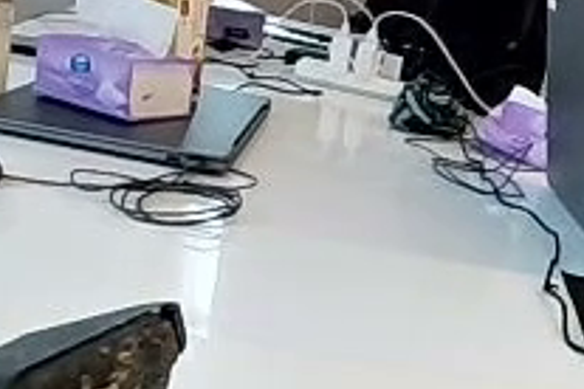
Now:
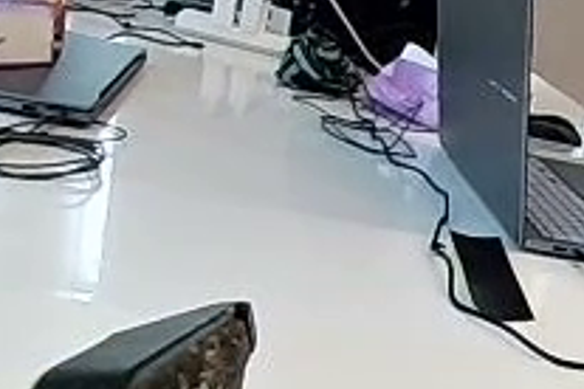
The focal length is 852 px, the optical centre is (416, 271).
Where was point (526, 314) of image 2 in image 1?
out of view
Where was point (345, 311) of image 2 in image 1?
[462, 350]
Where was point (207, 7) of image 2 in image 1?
[324, 55]
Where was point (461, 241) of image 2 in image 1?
[572, 281]
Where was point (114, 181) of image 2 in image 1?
[244, 226]
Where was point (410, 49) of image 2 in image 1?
[518, 91]
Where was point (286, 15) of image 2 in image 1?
[397, 60]
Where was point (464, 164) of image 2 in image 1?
[573, 204]
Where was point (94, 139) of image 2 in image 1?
[230, 187]
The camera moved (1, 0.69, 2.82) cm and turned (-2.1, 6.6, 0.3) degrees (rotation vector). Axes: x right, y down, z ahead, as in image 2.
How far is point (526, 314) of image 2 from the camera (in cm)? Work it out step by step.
Match in image 1: out of view, so can't triangulate
Depth by eye ≈ 59.7 cm
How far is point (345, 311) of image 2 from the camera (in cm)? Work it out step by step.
Match in image 1: (462, 350)
Lens distortion: small
Corrected for the turn = (462, 350) rotated by (2.1, -6.6, -0.3) degrees = (364, 319)
Shift in x = 364 - 345 = 19 px
Pixels from centre = 364 - 416 = -52 px
Depth = (focal length × move right - pixels from centre × move ahead) / shift = (852 × 1 - (-52) × 2.82) / 19 = (852 - (-146.64)) / 19 = 998.64 / 19 = 52.6 cm
